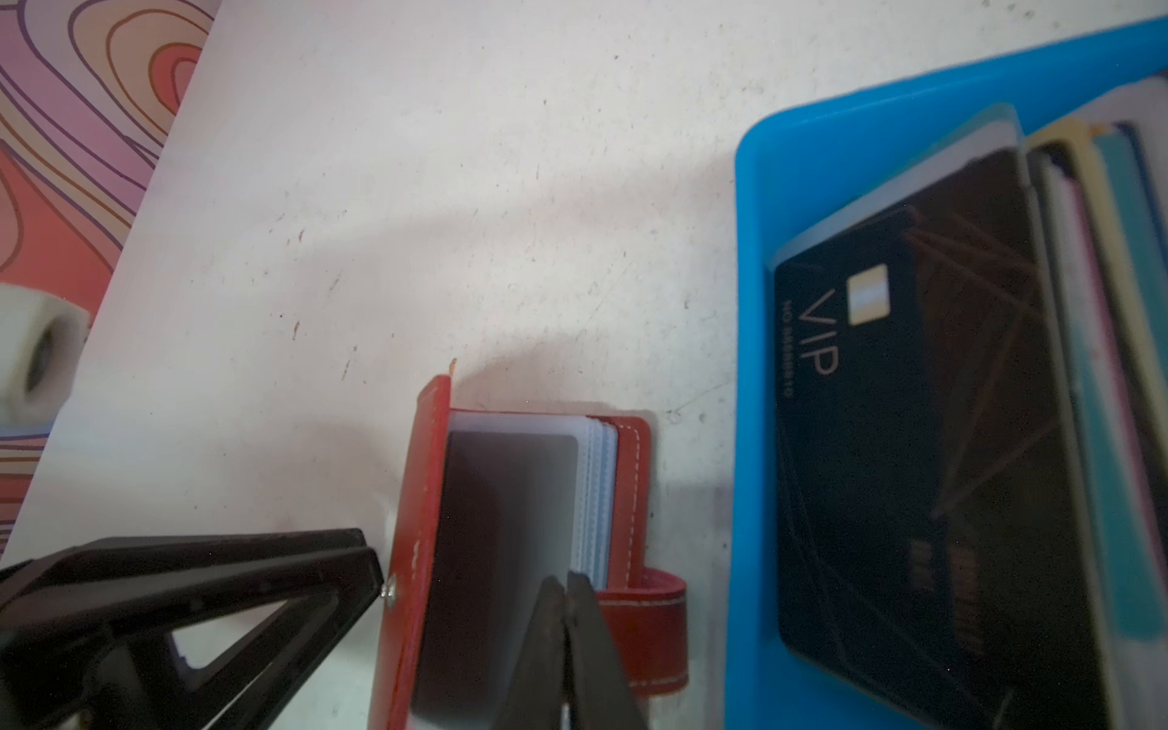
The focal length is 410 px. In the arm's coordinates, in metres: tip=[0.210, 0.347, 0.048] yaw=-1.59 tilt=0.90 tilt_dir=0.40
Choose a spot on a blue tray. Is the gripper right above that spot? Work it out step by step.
Blue tray: at (758, 317)
Spot straight below the gripper: (611, 575)
Gap right in the image ≈ 0.051 m
Gap up in the image ≈ 0.053 m
Image right, in the arm's axes = (cos(yaw), sin(yaw)) = (cos(-1.59), sin(-1.59)) = (-0.019, -1.000)
Image up, in the arm's axes = (-sin(yaw), cos(yaw)) = (1.000, -0.019)
Move = gap right * image right + gap up * image up = 0.051 * (-0.019, -1.000) + 0.053 * (1.000, -0.019) = (0.052, -0.052) m
Target = tip + move = (0.210, 0.347) + (0.052, -0.052) = (0.262, 0.295) m
Distance to move = sqrt(0.052^2 + (-0.052)^2) = 0.074 m
Lined up (within 0.02 m)? 0.074 >= 0.02, so no
